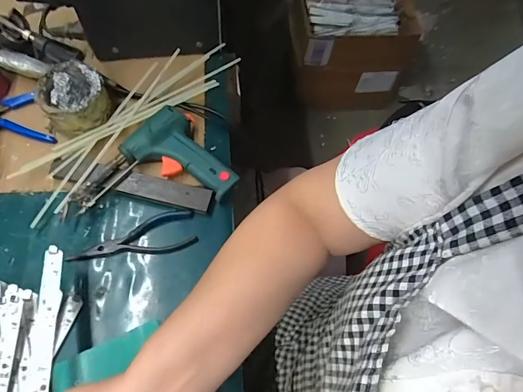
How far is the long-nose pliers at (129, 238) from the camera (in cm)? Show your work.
Opposite edges: (66, 259), (194, 214)
Physical span across the view: about 16.7 cm
Span in pixels = sqrt((194 - 66)^2 + (259 - 214)^2) = 136 px
Focal length: about 390 px
Distance from the camera = focal length * physical span / span in pixels = 390 * 16.7 / 136 = 47.9 cm
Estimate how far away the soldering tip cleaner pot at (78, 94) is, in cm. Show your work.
Opposite edges: (56, 64), (87, 131)
Physical span across the view: about 9.7 cm
Span in pixels = sqrt((87 - 56)^2 + (131 - 64)^2) = 74 px
Distance from the camera = focal length * physical span / span in pixels = 390 * 9.7 / 74 = 51.1 cm
